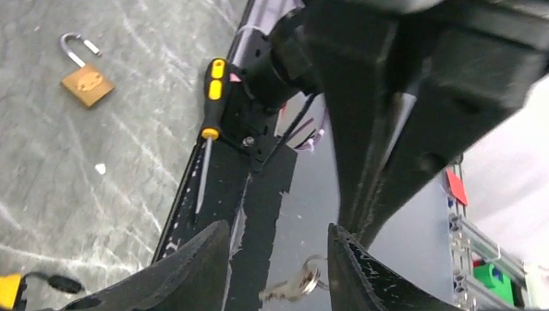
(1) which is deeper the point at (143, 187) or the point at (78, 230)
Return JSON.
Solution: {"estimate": "point at (143, 187)"}
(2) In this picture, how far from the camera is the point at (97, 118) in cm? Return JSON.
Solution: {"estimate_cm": 38.0}
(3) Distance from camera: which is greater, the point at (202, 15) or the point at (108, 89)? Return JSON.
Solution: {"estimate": "point at (202, 15)"}
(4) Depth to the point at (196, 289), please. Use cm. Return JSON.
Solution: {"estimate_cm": 11.0}
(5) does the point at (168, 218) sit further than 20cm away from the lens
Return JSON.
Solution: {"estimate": true}
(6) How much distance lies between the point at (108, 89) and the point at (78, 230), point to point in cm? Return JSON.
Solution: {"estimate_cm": 13.7}
